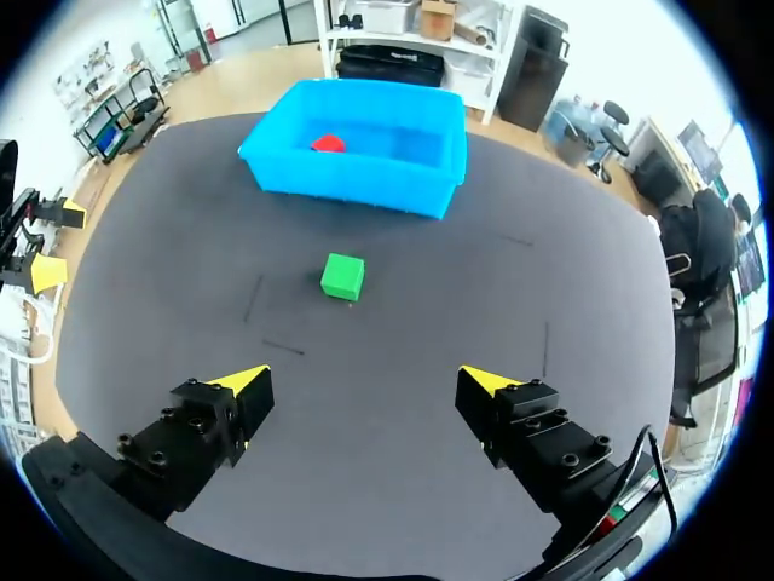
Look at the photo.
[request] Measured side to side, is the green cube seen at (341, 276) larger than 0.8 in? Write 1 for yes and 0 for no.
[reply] 1
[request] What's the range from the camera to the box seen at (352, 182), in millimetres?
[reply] 237 mm.
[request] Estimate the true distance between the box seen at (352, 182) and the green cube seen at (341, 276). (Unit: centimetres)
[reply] approx 9.7 cm
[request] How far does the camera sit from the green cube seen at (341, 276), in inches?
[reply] 8.4 in from the camera.
